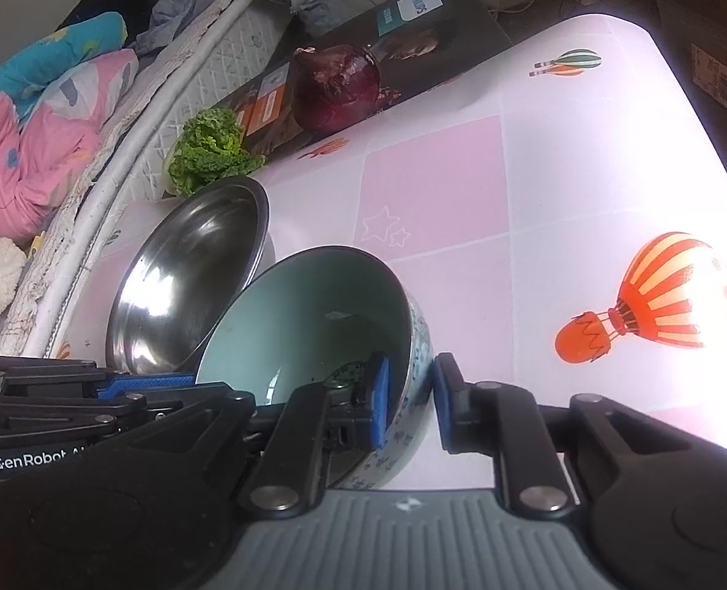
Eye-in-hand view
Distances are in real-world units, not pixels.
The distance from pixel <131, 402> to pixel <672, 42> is 0.976 m.
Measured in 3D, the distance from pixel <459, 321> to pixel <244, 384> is 0.102 m.
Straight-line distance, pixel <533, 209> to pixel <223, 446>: 0.195 m.
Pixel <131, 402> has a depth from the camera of 0.159 m.
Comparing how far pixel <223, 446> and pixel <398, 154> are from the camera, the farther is pixel <398, 154>.
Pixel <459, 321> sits 0.210 m from the camera.
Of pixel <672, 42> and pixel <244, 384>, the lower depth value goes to pixel <244, 384>.
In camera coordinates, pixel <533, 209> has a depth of 0.219 m.
